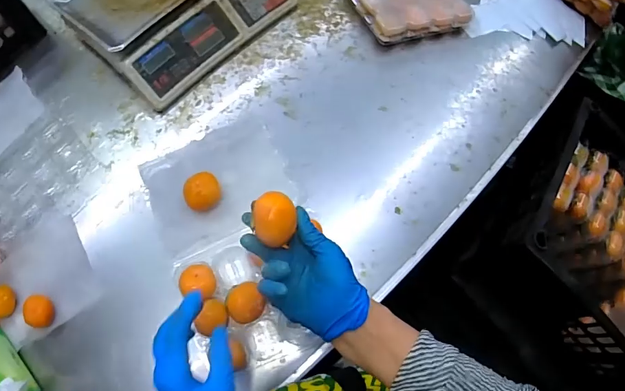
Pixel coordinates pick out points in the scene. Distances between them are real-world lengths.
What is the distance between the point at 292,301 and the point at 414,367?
13.7cm

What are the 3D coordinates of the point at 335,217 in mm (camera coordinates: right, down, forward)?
(34, 31, 617)

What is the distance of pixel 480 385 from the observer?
34.1 cm

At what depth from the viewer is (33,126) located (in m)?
0.66

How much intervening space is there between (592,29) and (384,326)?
3.163 feet

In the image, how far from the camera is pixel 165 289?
0.57m

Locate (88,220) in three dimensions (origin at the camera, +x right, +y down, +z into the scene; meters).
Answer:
(-0.355, 0.031, 0.605)

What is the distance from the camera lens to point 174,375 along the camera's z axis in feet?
1.05

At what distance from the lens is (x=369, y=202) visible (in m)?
0.63

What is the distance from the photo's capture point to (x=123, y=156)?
2.104ft

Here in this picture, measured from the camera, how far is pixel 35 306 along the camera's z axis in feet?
1.67

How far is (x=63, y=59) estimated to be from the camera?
712mm

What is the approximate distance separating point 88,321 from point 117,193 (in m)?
0.21

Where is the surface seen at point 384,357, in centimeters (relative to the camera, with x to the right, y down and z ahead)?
(7.1, 14.9, 37.1)

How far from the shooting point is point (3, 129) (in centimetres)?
65.5
